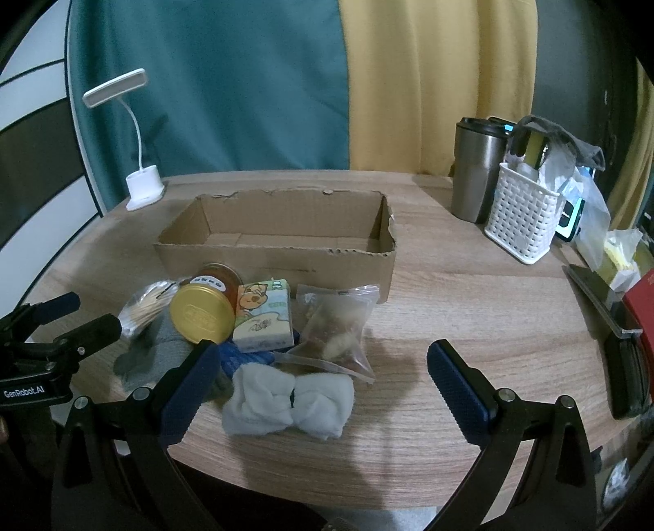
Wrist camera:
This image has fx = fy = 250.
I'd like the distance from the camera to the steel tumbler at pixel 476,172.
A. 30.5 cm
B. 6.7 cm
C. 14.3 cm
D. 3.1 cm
A.
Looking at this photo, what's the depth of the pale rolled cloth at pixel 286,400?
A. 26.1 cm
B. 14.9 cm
B.
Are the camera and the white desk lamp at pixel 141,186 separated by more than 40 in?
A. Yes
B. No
B.
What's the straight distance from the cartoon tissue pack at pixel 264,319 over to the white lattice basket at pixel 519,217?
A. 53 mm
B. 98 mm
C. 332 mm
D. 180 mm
C.
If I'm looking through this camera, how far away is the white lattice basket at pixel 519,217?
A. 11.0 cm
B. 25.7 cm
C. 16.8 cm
B.
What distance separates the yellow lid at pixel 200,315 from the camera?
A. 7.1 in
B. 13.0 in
A.
